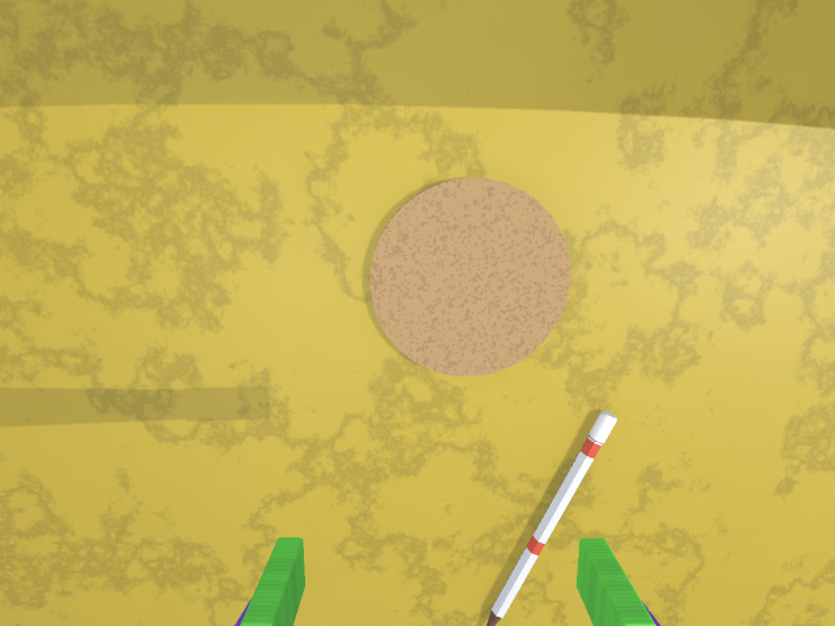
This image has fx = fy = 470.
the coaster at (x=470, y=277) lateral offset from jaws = right: 1.8 cm
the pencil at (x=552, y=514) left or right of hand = right
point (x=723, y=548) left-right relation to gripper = right
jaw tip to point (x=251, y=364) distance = 13.9 cm
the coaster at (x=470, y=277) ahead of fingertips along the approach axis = 10.6 cm
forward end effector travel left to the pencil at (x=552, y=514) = 11.3 cm
